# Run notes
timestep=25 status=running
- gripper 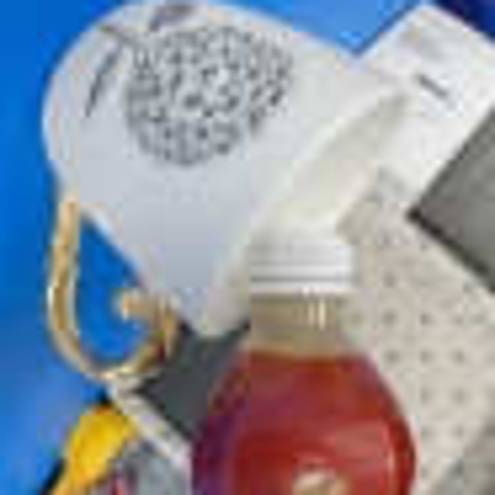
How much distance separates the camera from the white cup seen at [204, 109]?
Estimated at 97 millimetres.

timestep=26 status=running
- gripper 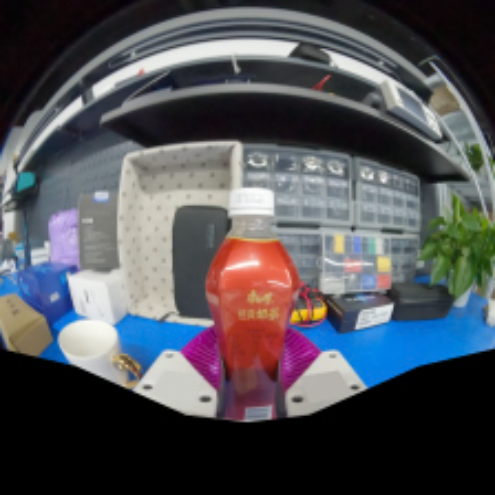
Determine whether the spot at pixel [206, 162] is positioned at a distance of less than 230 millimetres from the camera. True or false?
false

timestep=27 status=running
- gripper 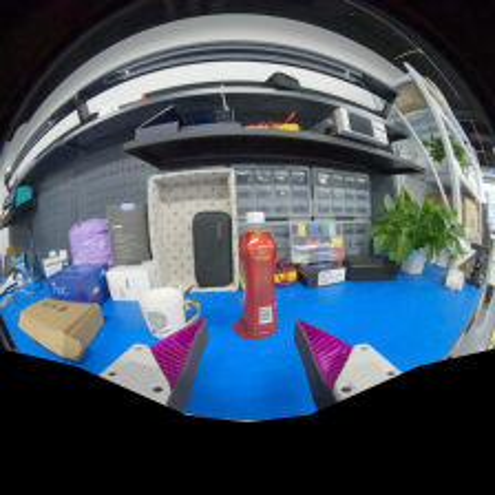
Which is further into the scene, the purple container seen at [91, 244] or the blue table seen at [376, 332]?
I'd go with the purple container.

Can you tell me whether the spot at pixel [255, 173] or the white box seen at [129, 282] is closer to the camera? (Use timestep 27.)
Should be the white box seen at [129, 282].

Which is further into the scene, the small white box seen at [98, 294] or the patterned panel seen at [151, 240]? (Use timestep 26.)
The patterned panel, by depth.

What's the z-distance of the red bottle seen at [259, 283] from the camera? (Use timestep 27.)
Roughly 323 millimetres.

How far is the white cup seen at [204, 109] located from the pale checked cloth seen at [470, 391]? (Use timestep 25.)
My estimate is 380 millimetres.

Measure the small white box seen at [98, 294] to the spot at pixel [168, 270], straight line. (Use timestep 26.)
Roughly 182 millimetres in a straight line.

